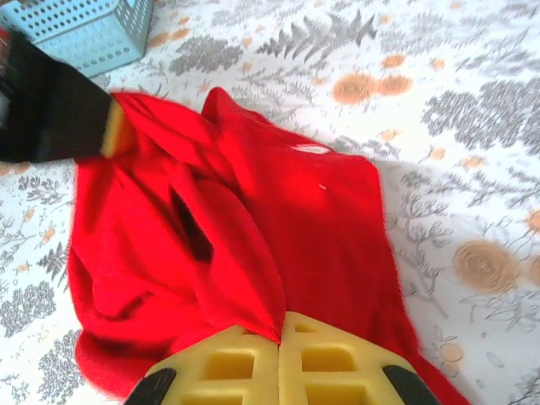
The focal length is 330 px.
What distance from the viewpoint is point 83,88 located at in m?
0.183

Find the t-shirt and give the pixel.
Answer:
(255,219)

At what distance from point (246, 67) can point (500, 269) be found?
0.362m

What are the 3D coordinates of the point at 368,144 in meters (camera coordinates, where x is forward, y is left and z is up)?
(0.316, -0.094, 0.055)

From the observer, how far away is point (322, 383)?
59 mm

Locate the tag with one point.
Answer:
(313, 150)

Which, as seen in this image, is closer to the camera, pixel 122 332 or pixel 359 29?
pixel 122 332

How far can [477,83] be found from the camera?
31.3 centimetres

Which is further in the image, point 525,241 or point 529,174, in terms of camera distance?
point 529,174

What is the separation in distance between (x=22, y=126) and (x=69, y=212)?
25.7 centimetres

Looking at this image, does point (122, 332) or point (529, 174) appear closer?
point (122, 332)

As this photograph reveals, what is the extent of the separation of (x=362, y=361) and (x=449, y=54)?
14.82 inches

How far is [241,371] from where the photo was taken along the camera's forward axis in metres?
0.073

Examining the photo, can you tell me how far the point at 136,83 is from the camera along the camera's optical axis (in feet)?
1.647

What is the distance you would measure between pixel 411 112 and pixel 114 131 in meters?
0.264

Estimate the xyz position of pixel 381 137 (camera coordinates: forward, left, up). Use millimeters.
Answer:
(315, -106, 62)

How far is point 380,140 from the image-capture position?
31.4 centimetres

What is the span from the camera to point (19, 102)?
0.516 ft

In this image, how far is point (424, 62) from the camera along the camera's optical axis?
34.8 centimetres
